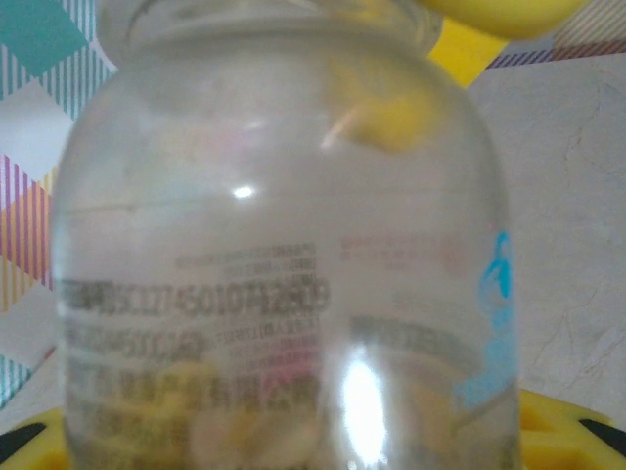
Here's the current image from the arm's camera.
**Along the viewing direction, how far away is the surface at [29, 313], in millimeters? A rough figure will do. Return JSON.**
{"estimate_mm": 480}

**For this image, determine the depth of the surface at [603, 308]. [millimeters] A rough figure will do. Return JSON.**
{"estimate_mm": 288}

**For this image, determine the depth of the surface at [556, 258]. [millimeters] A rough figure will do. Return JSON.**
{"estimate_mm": 329}

